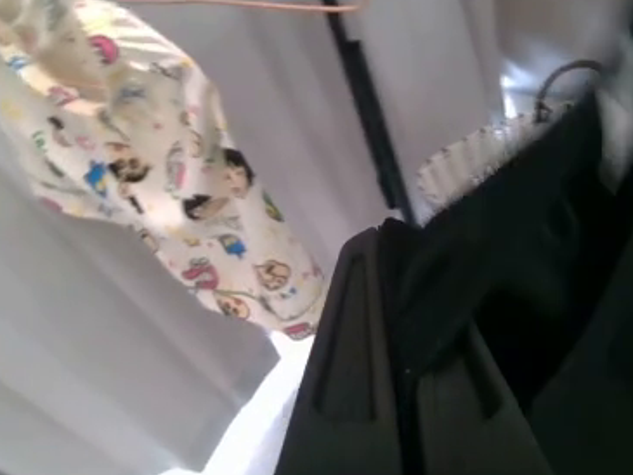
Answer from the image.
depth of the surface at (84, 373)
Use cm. 109.4 centimetres
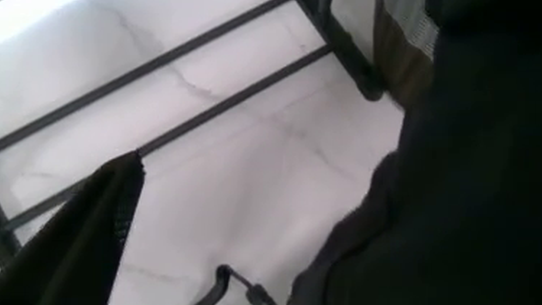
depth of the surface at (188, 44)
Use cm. 92.4 centimetres
